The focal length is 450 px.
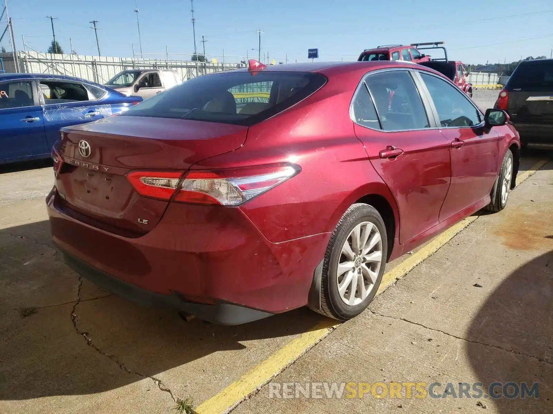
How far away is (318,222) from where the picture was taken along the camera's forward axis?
2.37 metres

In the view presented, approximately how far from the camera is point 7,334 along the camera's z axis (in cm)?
274

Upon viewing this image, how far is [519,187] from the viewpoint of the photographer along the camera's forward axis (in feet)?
20.9

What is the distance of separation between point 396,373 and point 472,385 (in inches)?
14.8

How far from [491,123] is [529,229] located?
3.98ft

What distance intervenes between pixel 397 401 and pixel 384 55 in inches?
550

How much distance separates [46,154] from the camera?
7387 millimetres

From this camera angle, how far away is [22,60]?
21172 mm

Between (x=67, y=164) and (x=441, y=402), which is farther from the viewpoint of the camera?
(x=67, y=164)

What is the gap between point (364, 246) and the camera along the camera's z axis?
9.15ft

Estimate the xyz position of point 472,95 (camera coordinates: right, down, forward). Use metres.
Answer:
(9.71, -5.52, 22.19)

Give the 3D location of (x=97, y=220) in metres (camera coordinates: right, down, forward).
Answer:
(-0.97, 0.08, 2.44)

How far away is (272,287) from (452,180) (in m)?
2.05

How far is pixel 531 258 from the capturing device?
3.84 m

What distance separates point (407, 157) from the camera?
3006 millimetres

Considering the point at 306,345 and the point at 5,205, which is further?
the point at 5,205

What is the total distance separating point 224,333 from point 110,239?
36.4 inches

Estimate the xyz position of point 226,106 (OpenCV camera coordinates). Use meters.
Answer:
(-0.31, -0.63, 2.80)

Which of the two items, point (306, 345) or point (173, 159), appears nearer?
point (173, 159)

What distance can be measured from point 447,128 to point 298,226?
6.56ft

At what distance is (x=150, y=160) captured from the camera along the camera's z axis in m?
2.14

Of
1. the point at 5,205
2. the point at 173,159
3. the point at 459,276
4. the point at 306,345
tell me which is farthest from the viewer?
the point at 5,205

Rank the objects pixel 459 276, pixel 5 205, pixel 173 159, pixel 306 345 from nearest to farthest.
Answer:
pixel 173 159 → pixel 306 345 → pixel 459 276 → pixel 5 205
